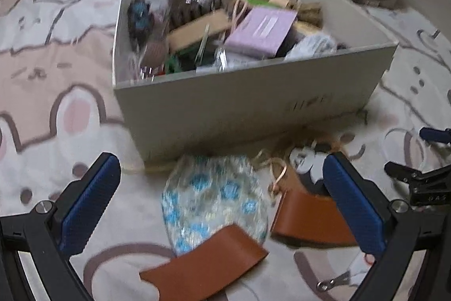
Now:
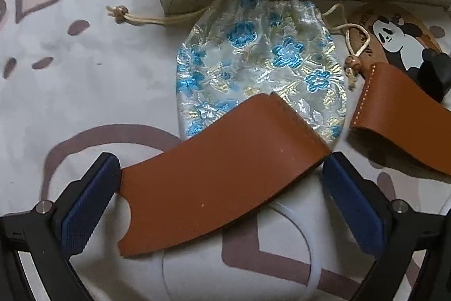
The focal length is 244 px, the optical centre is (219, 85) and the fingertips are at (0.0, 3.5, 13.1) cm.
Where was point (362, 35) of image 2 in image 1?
[280, 167]
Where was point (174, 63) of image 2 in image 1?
[159, 202]
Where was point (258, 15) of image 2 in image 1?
[209, 169]
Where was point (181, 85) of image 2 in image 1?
[167, 218]
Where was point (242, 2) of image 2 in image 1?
[197, 161]
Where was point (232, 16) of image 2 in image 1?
[192, 171]
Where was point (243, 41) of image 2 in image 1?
[200, 186]
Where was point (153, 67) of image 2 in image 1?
[144, 204]
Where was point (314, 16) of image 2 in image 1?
[245, 166]
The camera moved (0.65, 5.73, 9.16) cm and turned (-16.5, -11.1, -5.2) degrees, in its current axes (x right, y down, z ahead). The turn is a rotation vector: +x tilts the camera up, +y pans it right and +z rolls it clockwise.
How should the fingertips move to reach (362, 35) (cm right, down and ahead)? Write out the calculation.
Same point in image 1: (280, 167)
Lens distortion: too large to triangulate
Depth ~ 14.8 cm
Right of the camera ~ 10.1 cm
Down from the camera ~ -3.5 cm
From the fingertips = (right, down, depth) - fingertips = (10.1, -3.5, 14.8) - (0.0, 3.5, 13.1) = (10.1, -7.0, 1.7) cm
Would the fingertips close on that exact spot? no
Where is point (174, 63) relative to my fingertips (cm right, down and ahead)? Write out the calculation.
Same point in image 1: (159, 202)
Lens distortion: too large to triangulate
Depth ~ 15.2 cm
Right of the camera = (x - centre x) * depth / focal length = (174 - 219) * 15.2 / 244 = -2.8 cm
Down from the camera = (y - centre y) * depth / focal length = (63 - 85) * 15.2 / 244 = -1.4 cm
From the fingertips = (right, down, depth) - fingertips = (-2.8, -1.4, 15.2) - (0.0, 3.5, 13.1) = (-2.8, -4.9, 2.1) cm
Would the fingertips close on that exact spot? no
